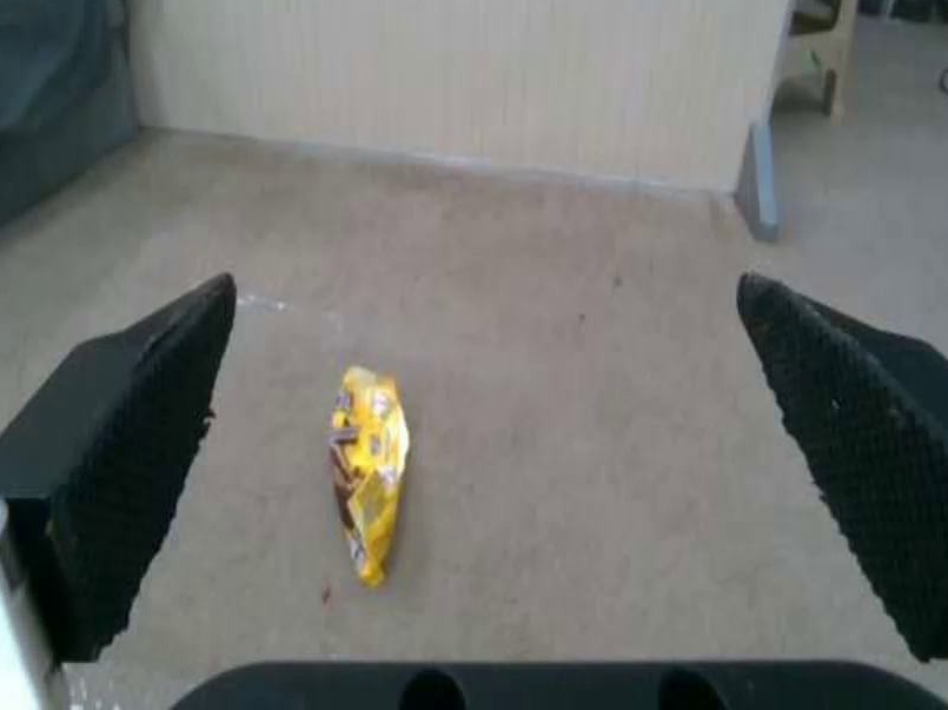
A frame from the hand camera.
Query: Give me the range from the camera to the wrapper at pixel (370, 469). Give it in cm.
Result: The wrapper at pixel (370, 469) sits about 55.4 cm away.
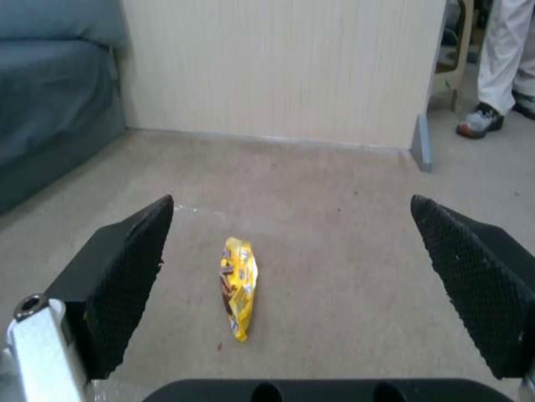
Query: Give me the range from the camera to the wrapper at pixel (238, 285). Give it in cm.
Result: The wrapper at pixel (238, 285) sits about 53.6 cm away.
